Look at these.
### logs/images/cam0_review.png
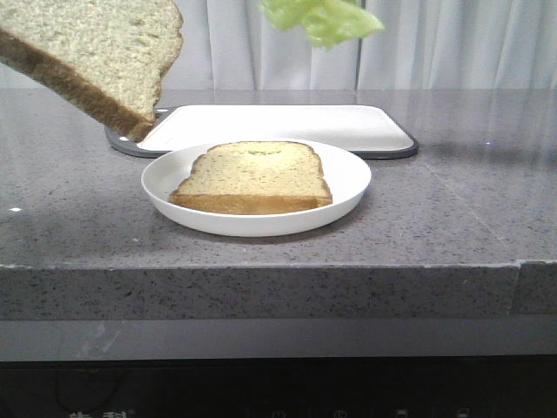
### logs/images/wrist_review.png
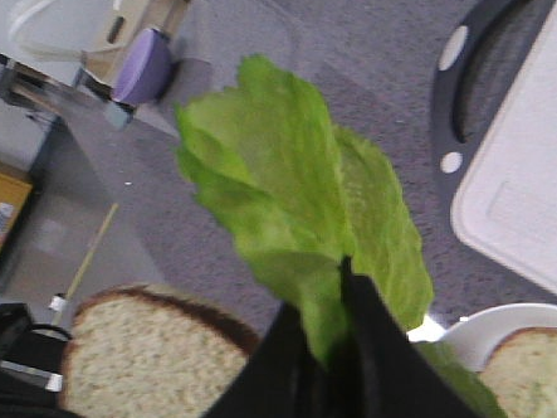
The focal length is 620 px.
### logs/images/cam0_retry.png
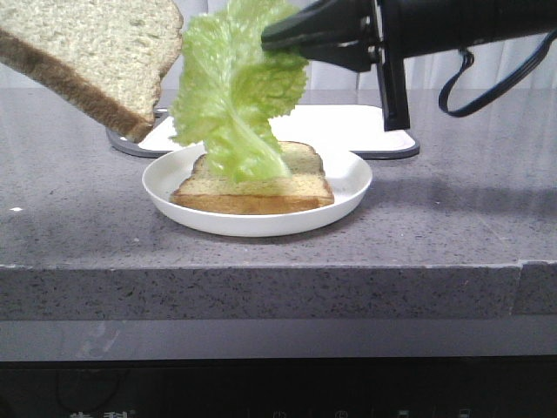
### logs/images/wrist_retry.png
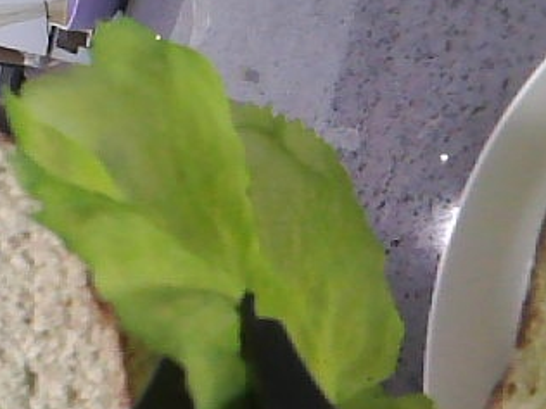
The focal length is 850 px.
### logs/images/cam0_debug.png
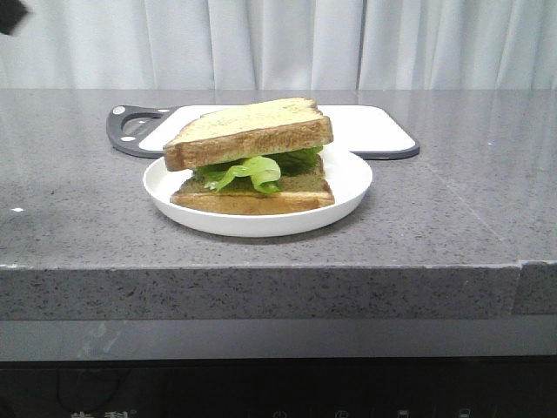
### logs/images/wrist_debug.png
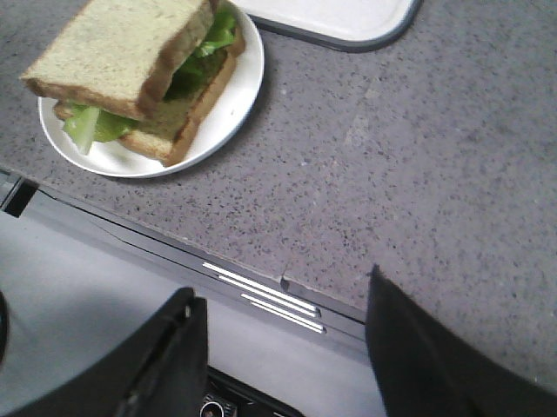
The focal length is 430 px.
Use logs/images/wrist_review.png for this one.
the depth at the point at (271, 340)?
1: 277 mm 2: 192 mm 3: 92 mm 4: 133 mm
3
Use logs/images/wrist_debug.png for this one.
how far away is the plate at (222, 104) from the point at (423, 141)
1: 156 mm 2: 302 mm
1
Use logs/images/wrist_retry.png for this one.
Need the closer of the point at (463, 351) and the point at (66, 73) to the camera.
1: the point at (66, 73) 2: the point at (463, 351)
1
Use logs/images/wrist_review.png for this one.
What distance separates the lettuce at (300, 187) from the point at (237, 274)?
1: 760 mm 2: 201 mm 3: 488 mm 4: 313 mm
3
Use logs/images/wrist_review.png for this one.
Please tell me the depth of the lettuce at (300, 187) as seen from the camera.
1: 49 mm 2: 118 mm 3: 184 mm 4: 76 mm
2
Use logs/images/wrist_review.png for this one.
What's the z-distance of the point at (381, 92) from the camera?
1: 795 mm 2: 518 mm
2
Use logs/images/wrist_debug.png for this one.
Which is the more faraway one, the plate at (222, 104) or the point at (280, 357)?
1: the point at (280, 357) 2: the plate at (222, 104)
1
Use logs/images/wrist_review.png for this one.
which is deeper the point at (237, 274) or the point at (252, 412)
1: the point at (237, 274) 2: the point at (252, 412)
1
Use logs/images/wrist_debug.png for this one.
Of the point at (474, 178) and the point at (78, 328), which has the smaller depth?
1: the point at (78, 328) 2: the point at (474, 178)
2
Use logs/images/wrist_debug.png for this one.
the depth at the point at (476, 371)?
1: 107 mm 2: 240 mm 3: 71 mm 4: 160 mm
3
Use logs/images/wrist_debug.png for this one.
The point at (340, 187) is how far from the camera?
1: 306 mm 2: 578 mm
1
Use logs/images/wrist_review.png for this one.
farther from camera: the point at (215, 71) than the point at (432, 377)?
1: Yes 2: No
1
